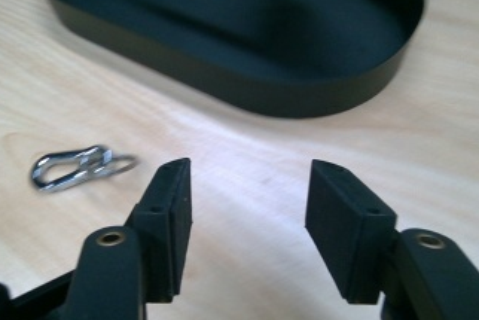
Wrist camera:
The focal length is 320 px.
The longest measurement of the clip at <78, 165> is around 5 centimeters.
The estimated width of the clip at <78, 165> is 2 centimeters.
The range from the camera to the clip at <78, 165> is 19 centimeters.
